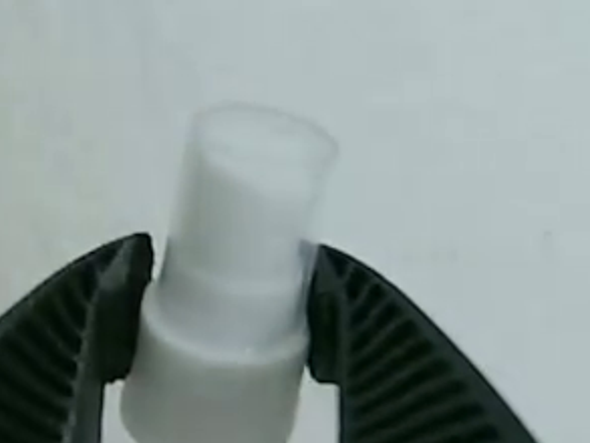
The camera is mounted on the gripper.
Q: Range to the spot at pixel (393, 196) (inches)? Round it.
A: 12
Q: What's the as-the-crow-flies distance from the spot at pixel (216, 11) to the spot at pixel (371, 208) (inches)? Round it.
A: 3
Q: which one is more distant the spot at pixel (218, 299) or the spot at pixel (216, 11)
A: spot at pixel (216, 11)
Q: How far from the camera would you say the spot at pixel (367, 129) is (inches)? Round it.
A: 13
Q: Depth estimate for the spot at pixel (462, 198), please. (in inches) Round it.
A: 13
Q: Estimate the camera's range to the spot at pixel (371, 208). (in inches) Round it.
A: 12
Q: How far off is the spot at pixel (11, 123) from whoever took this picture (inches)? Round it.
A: 12
